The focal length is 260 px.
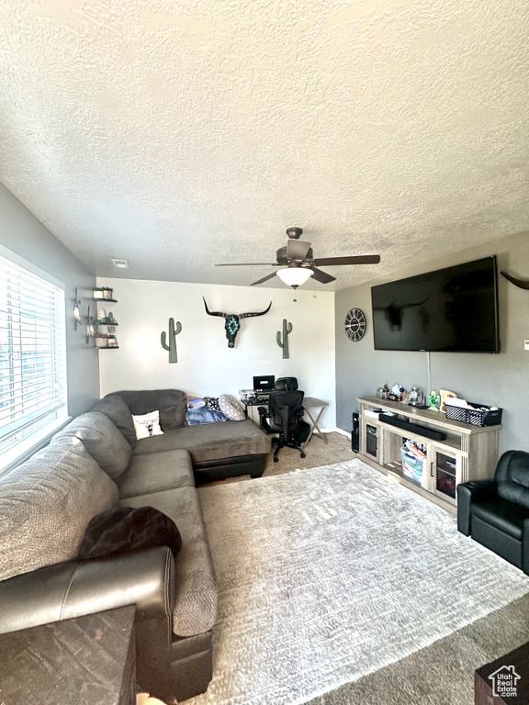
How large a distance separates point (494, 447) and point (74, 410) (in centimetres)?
407

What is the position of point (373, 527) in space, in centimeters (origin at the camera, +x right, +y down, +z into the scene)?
(93, 150, 223)

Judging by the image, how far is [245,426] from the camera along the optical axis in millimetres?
3539

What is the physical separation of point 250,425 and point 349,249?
2492 millimetres

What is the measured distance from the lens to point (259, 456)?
124 inches

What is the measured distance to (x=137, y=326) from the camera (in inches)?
153

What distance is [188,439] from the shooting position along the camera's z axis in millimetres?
3104

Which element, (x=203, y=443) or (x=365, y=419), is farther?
(x=365, y=419)

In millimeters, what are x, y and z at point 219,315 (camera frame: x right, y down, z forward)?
(-728, -596, 4184)

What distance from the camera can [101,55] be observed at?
0.86m

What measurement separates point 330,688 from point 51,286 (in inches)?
123

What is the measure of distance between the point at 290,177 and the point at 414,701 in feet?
8.55

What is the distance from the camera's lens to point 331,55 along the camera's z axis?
34.5 inches

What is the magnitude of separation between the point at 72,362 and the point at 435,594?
11.3 feet

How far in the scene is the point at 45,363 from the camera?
82.7 inches

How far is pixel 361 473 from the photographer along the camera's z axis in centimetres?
319

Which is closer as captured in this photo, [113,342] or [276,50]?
[276,50]

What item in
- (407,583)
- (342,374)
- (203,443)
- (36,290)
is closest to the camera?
(407,583)

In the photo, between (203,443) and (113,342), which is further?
(113,342)

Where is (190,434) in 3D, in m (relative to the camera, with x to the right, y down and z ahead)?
(-0.92, 1.02, 3.24)

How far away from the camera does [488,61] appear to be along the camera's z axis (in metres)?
0.90

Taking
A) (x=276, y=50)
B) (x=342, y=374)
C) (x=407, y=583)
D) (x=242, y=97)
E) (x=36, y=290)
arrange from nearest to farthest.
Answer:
(x=276, y=50) < (x=242, y=97) < (x=407, y=583) < (x=36, y=290) < (x=342, y=374)

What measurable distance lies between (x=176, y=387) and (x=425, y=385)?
3.45m
